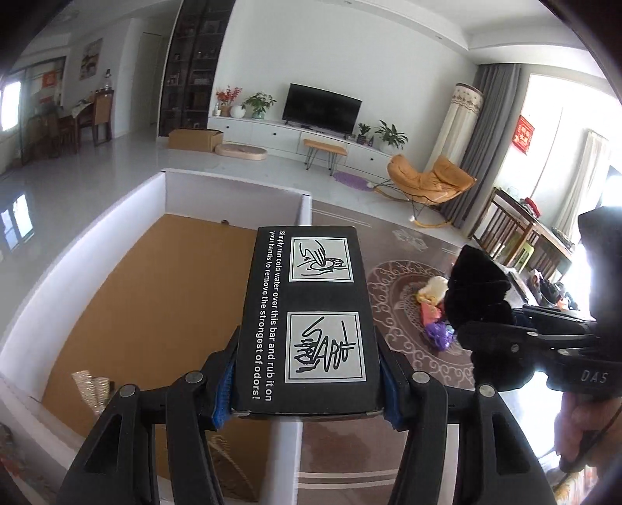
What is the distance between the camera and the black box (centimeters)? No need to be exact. 11 cm.
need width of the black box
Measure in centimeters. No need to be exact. 6 cm.
